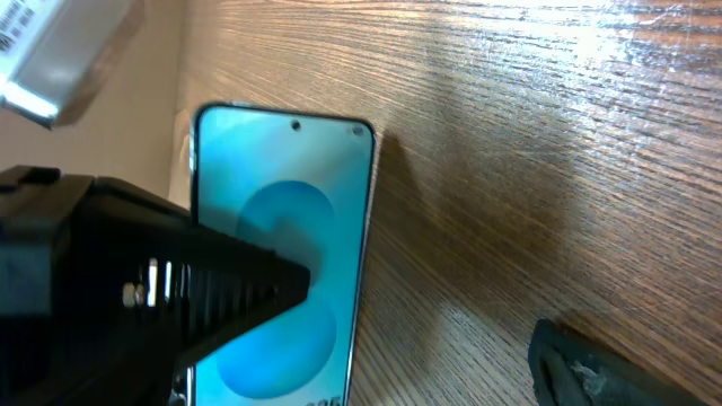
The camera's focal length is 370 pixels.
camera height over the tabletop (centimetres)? The camera is at 9.7 centimeters.
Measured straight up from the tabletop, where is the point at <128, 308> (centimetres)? It's 9.2 centimeters up.
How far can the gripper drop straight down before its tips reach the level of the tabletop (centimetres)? The tips are 4.3 centimeters up.
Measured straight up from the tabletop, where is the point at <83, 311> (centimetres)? Its height is 10.2 centimeters.
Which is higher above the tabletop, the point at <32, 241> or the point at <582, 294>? It's the point at <32, 241>.
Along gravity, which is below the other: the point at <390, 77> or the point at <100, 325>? It's the point at <390, 77>.
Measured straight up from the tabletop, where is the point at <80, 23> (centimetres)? Its height is 10.3 centimeters.
